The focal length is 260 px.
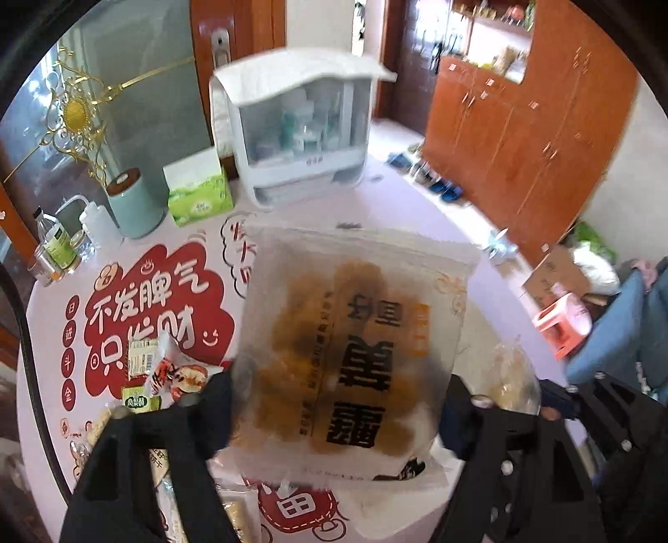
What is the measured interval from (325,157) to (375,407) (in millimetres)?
440

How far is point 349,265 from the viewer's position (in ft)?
0.306

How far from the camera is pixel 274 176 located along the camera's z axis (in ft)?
1.371

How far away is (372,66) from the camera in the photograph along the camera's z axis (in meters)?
0.337

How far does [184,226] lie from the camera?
0.473 meters

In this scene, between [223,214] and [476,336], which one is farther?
[223,214]

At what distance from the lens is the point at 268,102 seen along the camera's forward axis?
325mm

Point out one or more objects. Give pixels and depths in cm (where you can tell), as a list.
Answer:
- frosted bread packet (355, 337): 8.6 cm
- pink table (54, 333)

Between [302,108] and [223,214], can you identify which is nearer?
[302,108]

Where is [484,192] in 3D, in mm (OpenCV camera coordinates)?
(1117, -667, 1565)

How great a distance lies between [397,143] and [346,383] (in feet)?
8.900

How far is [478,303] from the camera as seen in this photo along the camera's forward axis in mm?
389

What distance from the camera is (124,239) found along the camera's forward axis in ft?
1.493

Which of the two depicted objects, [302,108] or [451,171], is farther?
[451,171]

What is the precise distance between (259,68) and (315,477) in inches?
18.01

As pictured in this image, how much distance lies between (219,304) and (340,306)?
336 millimetres

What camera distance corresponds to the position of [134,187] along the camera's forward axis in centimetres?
37.8

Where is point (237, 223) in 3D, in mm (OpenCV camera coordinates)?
(-187, -119, 477)
